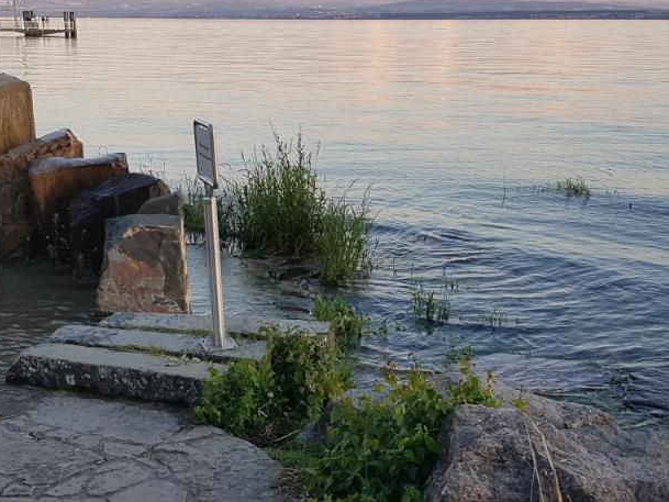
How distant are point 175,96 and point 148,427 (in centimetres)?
3178

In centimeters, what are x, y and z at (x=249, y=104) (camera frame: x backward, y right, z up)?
(-3409, -282, 484)

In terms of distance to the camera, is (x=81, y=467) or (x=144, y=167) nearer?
(x=81, y=467)

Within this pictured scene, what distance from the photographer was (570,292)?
1275cm

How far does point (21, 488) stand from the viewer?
17.1 ft

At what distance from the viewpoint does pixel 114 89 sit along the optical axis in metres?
38.7

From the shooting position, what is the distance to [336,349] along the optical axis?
782 cm

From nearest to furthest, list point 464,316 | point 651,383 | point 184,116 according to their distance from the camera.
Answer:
1. point 651,383
2. point 464,316
3. point 184,116

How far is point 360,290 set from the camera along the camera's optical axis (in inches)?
480

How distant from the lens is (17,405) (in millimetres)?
6412

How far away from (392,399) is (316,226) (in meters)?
8.05

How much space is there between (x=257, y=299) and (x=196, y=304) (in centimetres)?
80

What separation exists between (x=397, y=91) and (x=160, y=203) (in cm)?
3217

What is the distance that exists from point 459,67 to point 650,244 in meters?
44.1

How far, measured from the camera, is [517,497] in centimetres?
439

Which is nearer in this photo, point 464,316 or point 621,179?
point 464,316

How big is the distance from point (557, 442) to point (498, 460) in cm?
43

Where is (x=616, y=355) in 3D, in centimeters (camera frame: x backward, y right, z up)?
(-1023, 280, -104)

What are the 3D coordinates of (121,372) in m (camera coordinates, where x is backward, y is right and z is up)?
(-6.55, -1.38, -0.79)

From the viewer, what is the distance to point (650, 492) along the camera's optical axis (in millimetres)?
4727

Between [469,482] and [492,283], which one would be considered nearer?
[469,482]

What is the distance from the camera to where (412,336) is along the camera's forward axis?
10459 millimetres

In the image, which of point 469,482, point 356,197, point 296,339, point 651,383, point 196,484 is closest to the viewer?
point 469,482
